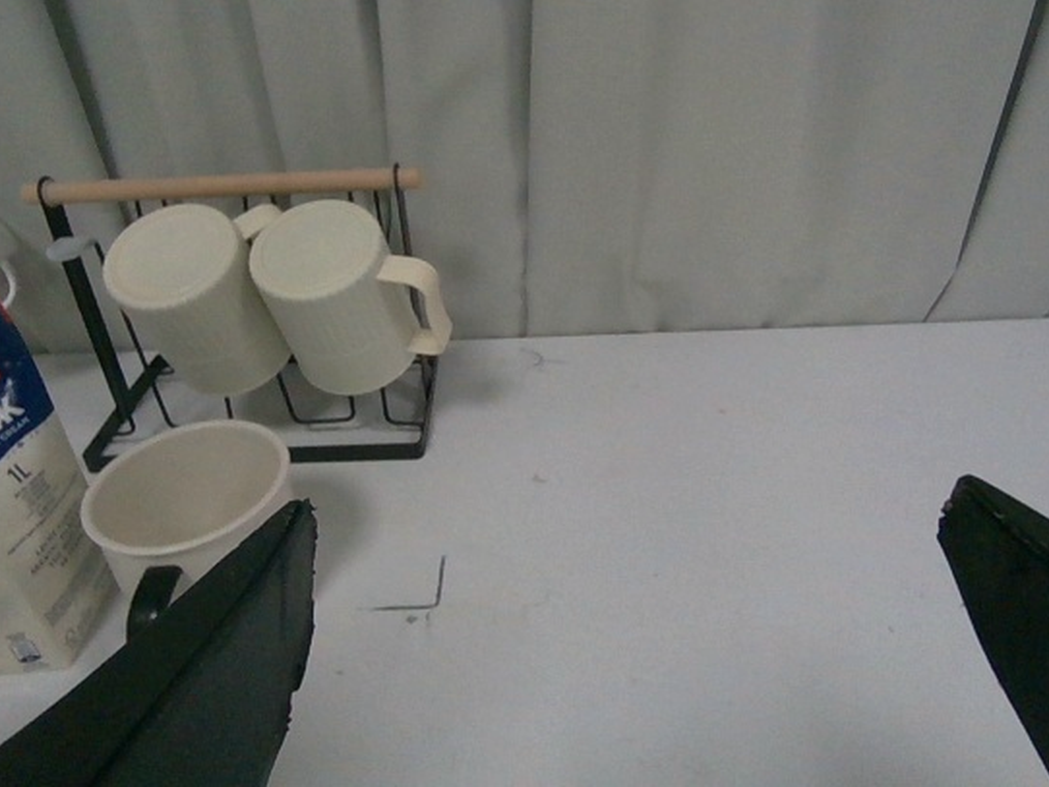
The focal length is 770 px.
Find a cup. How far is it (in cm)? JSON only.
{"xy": [326, 273], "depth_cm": 41.2}
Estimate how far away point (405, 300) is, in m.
0.452
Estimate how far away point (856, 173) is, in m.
0.543
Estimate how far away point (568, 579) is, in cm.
42.0
